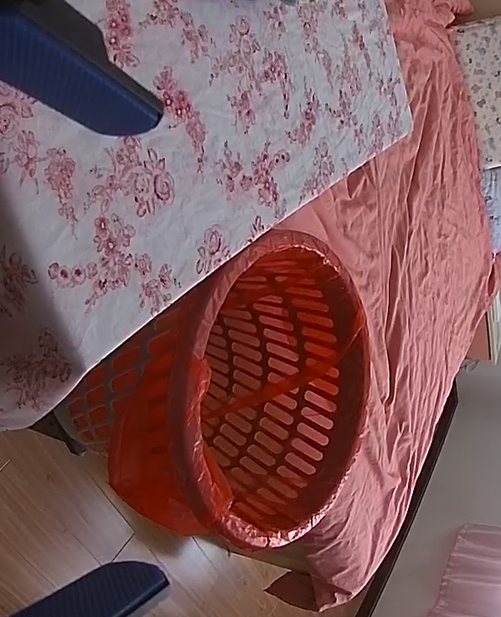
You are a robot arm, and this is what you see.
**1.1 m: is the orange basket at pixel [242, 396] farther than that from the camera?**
no

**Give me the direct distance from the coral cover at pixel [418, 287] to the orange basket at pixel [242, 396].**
roughly 0.981 m

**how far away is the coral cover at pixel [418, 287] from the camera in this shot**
roughly 1.442 m

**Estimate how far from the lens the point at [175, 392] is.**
roughly 0.338 m

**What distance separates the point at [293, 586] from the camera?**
roughly 1.284 m

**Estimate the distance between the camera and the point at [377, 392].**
roughly 1.161 m

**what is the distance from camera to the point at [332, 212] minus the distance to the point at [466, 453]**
roughly -1.908 m

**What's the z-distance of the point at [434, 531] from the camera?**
roughly 2.541 m

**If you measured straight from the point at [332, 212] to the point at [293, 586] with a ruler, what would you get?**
roughly 1.005 m

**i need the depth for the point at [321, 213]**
roughly 0.953 m

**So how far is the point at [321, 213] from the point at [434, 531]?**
roughly 2.299 m

